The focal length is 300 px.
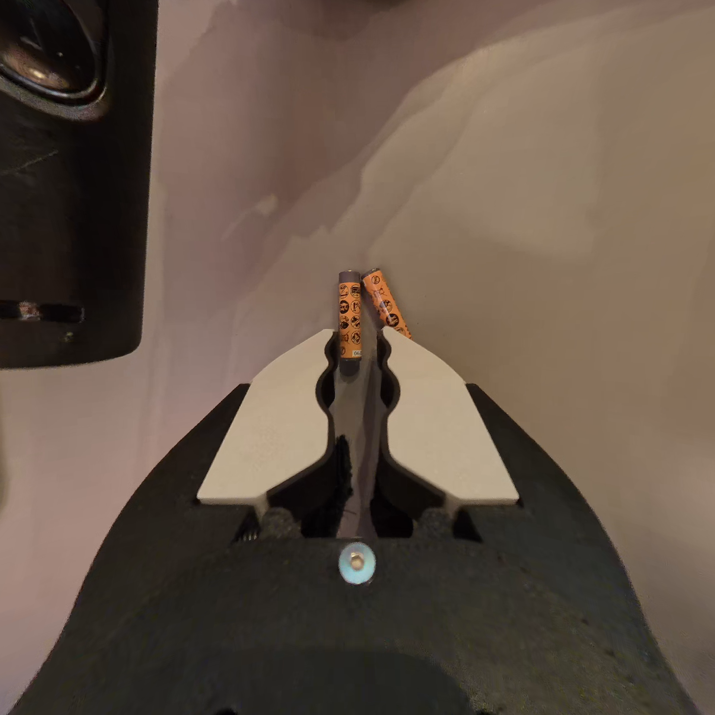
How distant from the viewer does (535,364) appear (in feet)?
0.537

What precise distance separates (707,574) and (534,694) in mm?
253

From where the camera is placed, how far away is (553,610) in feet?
0.144

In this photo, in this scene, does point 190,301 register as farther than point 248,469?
Yes

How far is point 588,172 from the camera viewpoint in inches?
6.42

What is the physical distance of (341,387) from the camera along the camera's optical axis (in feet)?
0.501

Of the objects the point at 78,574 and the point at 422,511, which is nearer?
the point at 422,511

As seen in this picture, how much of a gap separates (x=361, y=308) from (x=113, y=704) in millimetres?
137

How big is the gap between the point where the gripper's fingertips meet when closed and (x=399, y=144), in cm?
10.0

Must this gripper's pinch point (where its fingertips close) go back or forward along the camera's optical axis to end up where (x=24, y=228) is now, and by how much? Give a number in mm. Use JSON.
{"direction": "back", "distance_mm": 92}

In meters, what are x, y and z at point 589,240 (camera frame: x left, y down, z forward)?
(-0.127, -0.064, 0.165)

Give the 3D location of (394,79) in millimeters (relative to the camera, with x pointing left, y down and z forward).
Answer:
(-19, -139, 150)

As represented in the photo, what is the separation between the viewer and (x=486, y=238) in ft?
0.520

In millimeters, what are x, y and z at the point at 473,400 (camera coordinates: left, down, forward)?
(-34, 13, 87)

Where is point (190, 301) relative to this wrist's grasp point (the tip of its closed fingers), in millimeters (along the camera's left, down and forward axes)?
(80, -16, 0)

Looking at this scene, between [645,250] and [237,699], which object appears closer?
[237,699]

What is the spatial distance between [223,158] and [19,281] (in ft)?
0.398

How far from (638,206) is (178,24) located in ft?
0.821

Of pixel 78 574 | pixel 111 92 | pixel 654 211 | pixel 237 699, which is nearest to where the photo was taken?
pixel 237 699

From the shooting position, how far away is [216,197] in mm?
143

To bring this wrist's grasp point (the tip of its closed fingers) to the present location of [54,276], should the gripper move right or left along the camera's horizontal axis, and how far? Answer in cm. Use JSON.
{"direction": "left", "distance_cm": 5.7}

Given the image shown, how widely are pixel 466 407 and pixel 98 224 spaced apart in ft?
0.315

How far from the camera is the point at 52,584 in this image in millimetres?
140

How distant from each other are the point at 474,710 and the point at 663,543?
0.227 m

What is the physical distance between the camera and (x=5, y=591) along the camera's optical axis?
138 millimetres

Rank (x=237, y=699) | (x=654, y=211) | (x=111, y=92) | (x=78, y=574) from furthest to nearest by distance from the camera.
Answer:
(x=654, y=211) > (x=78, y=574) > (x=111, y=92) > (x=237, y=699)

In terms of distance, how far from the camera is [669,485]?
17.5 cm
